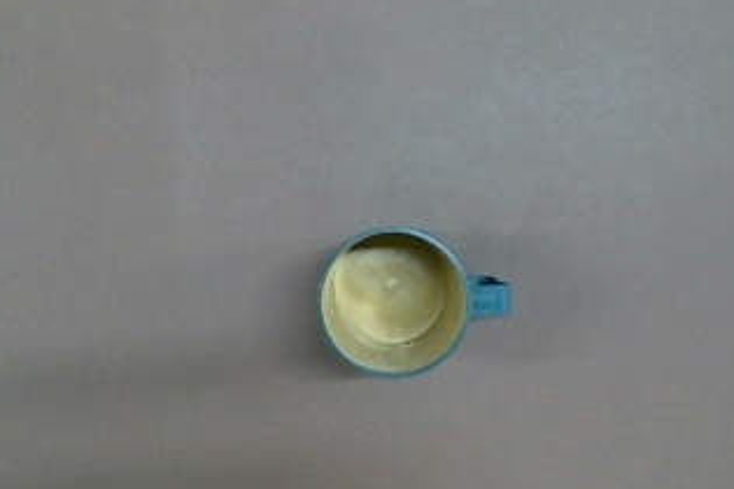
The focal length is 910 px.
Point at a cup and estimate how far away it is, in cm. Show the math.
Position in the image: (399, 299)
Endpoints: (334, 344), (456, 257)
Size in the image = √((456 - 334)² + (344 - 257)²) = 150 px
Real size ≈ 9.1 cm
Depth = focal length · real size / size in the image = 910 · 9.1 / 150 = 55.2 cm
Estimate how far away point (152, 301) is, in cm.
57.6
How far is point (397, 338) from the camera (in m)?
0.571
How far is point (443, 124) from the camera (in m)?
0.570
